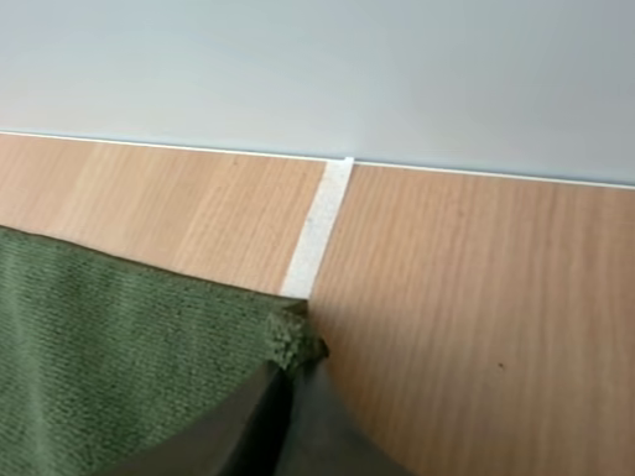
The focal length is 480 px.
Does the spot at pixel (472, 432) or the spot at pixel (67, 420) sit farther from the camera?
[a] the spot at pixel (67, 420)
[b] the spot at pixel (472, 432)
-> a
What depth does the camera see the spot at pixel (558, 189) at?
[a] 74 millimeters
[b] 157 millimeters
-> b
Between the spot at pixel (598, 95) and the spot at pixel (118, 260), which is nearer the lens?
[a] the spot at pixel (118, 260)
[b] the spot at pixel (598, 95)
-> b
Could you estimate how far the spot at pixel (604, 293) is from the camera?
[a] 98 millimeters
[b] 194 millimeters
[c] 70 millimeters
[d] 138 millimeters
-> d
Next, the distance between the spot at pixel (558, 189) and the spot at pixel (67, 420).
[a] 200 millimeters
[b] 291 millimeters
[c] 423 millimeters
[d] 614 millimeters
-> a
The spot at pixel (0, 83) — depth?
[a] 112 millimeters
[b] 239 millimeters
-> b
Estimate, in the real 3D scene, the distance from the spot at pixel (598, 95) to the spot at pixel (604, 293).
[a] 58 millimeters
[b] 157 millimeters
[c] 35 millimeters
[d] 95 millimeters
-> a
